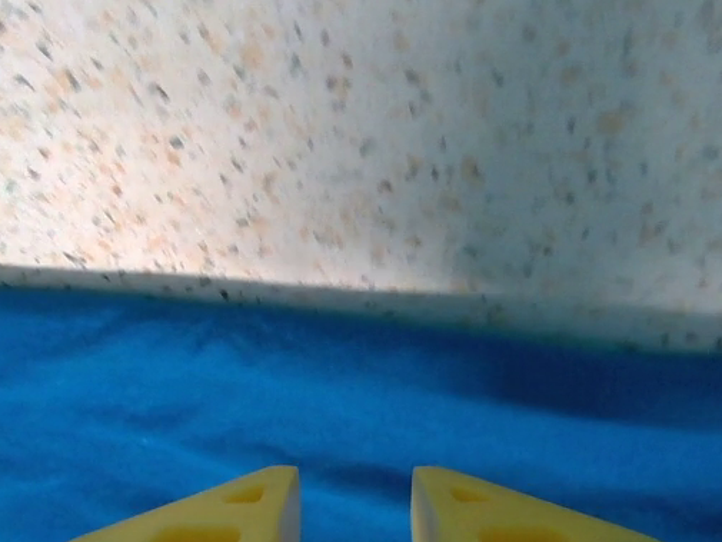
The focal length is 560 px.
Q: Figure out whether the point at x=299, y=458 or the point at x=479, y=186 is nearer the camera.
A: The point at x=479, y=186
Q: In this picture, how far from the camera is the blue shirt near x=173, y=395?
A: 135 millimeters
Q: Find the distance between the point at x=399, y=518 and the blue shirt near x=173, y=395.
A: 61 millimeters
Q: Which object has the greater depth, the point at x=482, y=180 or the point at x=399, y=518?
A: The point at x=399, y=518
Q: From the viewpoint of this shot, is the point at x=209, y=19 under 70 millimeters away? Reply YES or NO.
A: NO
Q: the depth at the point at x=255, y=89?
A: 110 millimeters
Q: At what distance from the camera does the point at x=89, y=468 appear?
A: 146 millimeters
